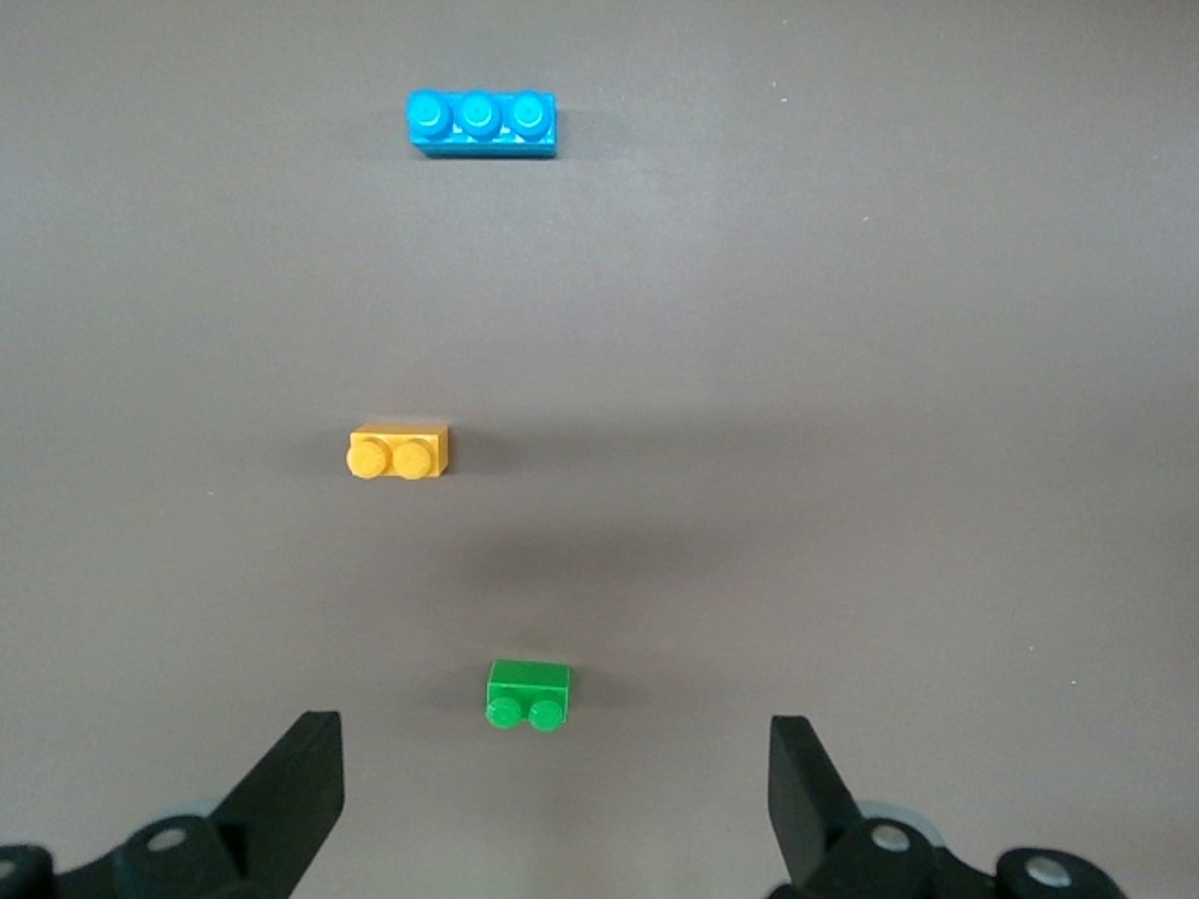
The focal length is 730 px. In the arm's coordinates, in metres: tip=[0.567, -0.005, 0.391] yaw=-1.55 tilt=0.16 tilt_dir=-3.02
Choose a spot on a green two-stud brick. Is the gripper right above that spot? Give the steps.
Green two-stud brick: pixel (529, 695)
Going straight down, the gripper lands at: (582, 409)
Gap right in the picture ≈ -0.046 m
Gap up in the picture ≈ -0.216 m
Picture right, in the arm's axes = (cos(yaw), sin(yaw)) = (cos(-1.55), sin(-1.55)) = (0.021, -1.000)
Picture up, in the arm's axes = (-sin(yaw), cos(yaw)) = (1.000, 0.021)
Move = gap right × picture right + gap up × picture up = -0.046 × (0.021, -1.000) + (-0.216) × (1.000, 0.021) = (-0.217, 0.041) m
New position = tip + move = (0.567, -0.005) + (-0.217, 0.041) = (0.350, 0.036) m
Distance to move = √((-0.217)² + 0.041²) = 0.221 m
Lined up (within 0.02 m)? 0.221 ≥ 0.02, so no
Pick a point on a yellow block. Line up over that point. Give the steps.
Yellow block: pixel (398, 456)
Going straight down, the gripper lands at: (582, 409)
Gap right in the picture ≈ -0.126 m
Gap up in the picture ≈ -0.020 m
Picture right, in the arm's axes = (cos(yaw), sin(yaw)) = (cos(-1.55), sin(-1.55)) = (0.021, -1.000)
Picture up, in the arm's axes = (-sin(yaw), cos(yaw)) = (1.000, 0.021)
Move = gap right × picture right + gap up × picture up = -0.126 × (0.021, -1.000) + (-0.020) × (1.000, 0.021) = (-0.023, 0.126) m
New position = tip + move = (0.567, -0.005) + (-0.023, 0.126) = (0.544, 0.121) m
Distance to move = √((-0.023)² + 0.126²) = 0.128 m
Lined up before the move (within 0.02 m)? 0.128 ≥ 0.02, so no
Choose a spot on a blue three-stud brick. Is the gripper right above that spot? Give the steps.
Blue three-stud brick: pixel (482, 122)
Going straight down, the gripper lands at: (582, 409)
Gap right in the picture ≈ -0.058 m
Gap up in the picture ≈ 0.195 m
Picture right, in the arm's axes = (cos(yaw), sin(yaw)) = (cos(-1.55), sin(-1.55)) = (0.021, -1.000)
Picture up, in the arm's axes = (-sin(yaw), cos(yaw)) = (1.000, 0.021)
Move = gap right × picture right + gap up × picture up = -0.058 × (0.021, -1.000) + 0.195 × (1.000, 0.021) = (0.194, 0.062) m
New position = tip + move = (0.567, -0.005) + (0.194, 0.062) = (0.761, 0.057) m
Distance to move = √(0.194² + 0.062²) = 0.204 m
Lined up (within 0.02 m)? 0.204 ≥ 0.02, so no
